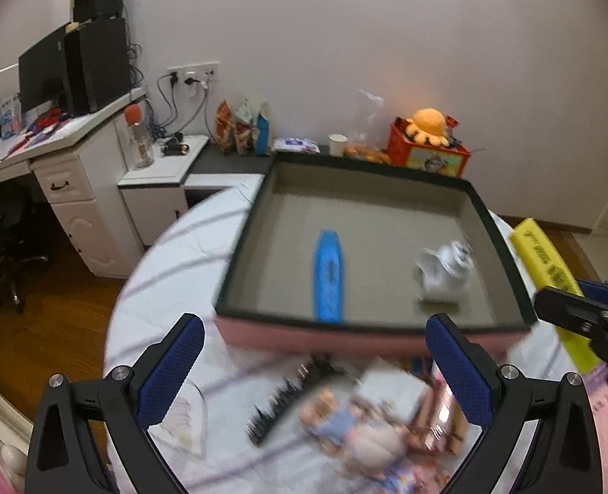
Not the pixel distance, the real one: how far is the flat blue plastic bar near (x=329, y=280) from the black toothed hair clip near (x=282, y=399)?
=> Somewhere around 0.117 m.
Report the point-to-point distance between the white plug adapter near (x=190, y=87) and point (x=261, y=362).
=> My estimate is 1.172 m.
How far from the camera would you say the black toothed hair clip near (x=282, y=399) is?
=> The camera is 0.178 m from the black toothed hair clip near (x=282, y=399).
Quick one: depth of the white plug adapter near (x=190, y=87)?
=> Estimated at 0.941 m.
If you measured from the camera, would point (x=529, y=246) or the flat blue plastic bar near (x=329, y=280) be closer?
=> I'd say point (x=529, y=246).
Is the distance from the camera to point (x=278, y=332) greater than the distance to point (x=356, y=98)?
=> no
How much farther than point (x=261, y=362) is point (x=115, y=207) from the camera?
=> Approximately 0.666 m.
